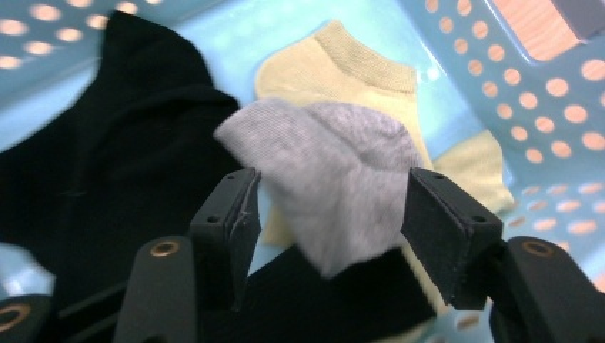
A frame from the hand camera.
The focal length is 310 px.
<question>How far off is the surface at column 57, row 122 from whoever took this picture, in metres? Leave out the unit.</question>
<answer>0.151</answer>
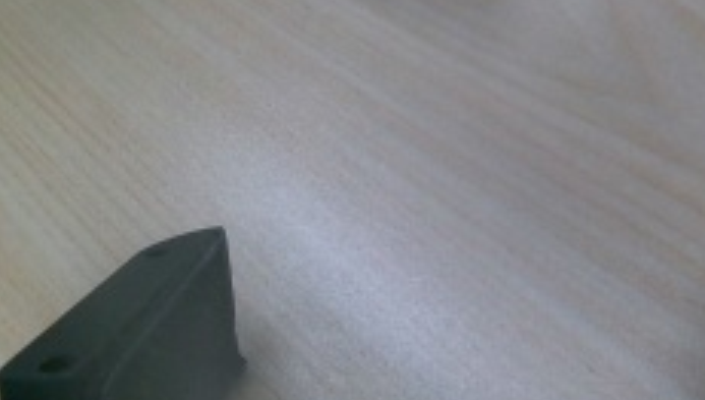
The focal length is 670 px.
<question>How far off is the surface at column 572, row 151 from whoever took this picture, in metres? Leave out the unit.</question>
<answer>0.115</answer>
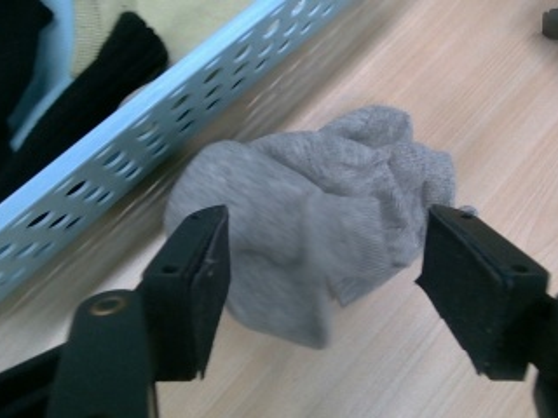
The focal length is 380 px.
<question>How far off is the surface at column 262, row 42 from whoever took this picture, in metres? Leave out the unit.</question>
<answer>0.135</answer>
